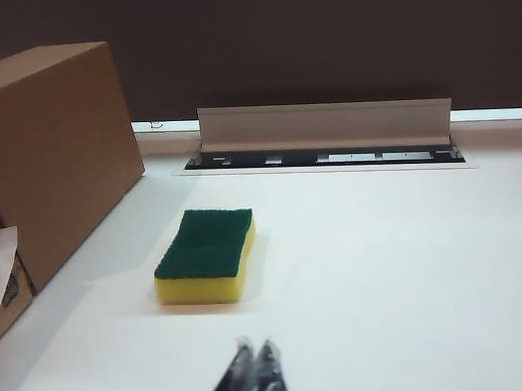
left or right of the jaws: the sponge left
Where's the box at (60, 158) relative to the claw, left or right? left
Work out how far the box at (60, 158) is from the camera's viewpoint. around 43.3 centimetres
how far in front of the tool tip is the sponge, along the approach around 21.5 centimetres
